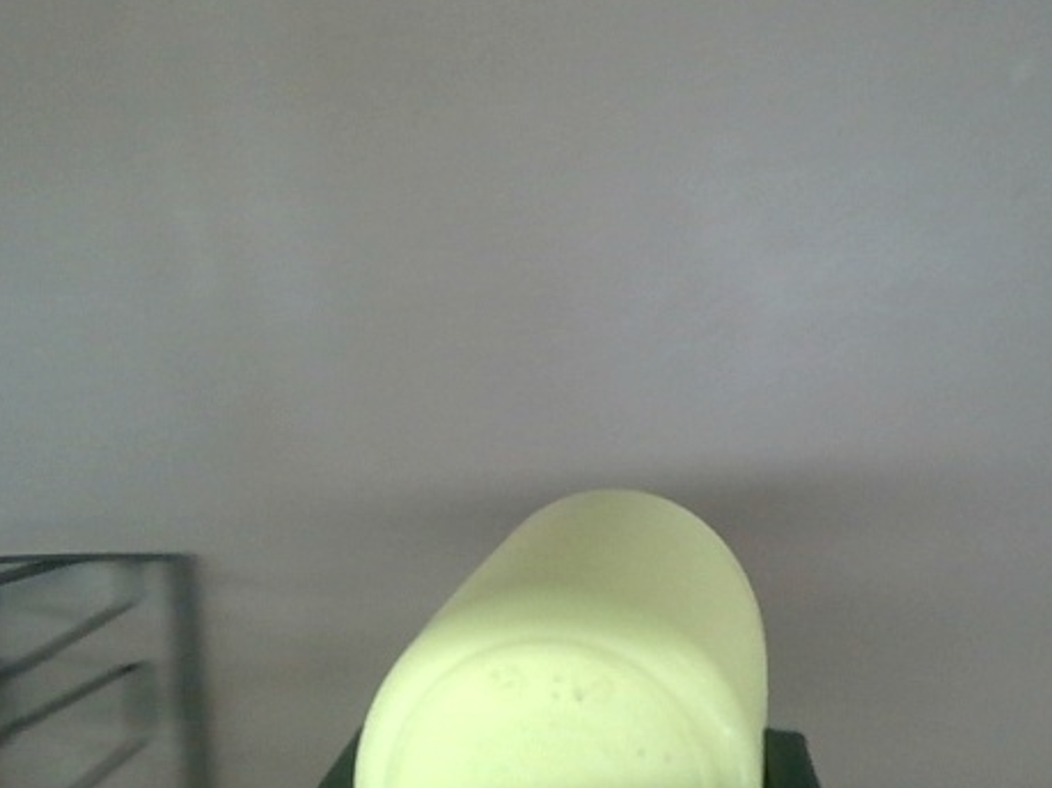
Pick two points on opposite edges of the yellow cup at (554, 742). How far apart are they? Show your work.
Actual span: about 5.6 cm
Opposite edges: (360, 742), (759, 742)
Span in the image = 759 - 360 = 399 px
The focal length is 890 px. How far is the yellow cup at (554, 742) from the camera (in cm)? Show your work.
Distance = focal length * actual span / span in the image = 890 * 5.6 / 399 = 12.5 cm
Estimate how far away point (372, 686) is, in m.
0.432
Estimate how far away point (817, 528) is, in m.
0.404
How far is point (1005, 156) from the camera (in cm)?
38.3
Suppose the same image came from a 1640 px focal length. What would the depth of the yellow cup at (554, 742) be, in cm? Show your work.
Distance = focal length * actual span / span in the image = 1640 * 5.6 / 399 = 23.0 cm
